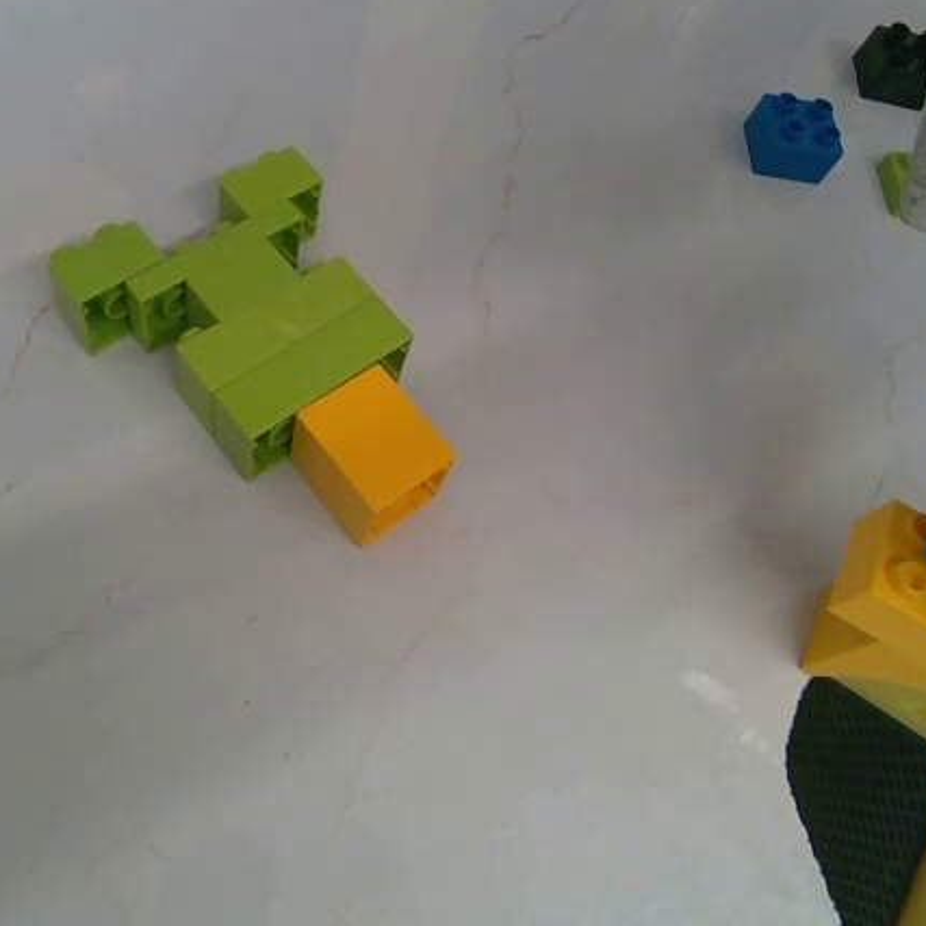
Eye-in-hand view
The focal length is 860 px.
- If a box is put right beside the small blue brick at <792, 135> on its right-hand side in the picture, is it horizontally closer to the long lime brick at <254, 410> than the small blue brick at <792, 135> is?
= no
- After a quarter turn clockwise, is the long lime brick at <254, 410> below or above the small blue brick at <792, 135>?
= above
